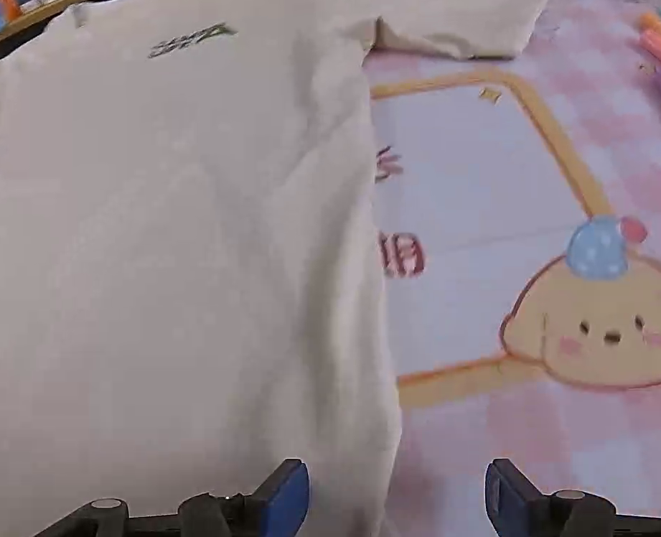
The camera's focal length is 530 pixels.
The camera sees the spot at 581,452 at a depth of 6.5 in.
The distance from the camera to the spot at 530,99 is 11.4 in.
The depth of the spot at 29,224 is 12.1 in.
In this photo, of the spot at 336,84 and the spot at 606,455, the one closer to the camera is the spot at 606,455.
The estimated distance from the spot at 29,224 to the spot at 606,455 is 13.3 in.
The camera is separated from the spot at 90,36 by 19.7 in.
Seen from the camera, the spot at 431,468 lies at a depth of 6.8 in.
The vector from the spot at 336,84 to the spot at 431,468 has a length of 9.0 in.
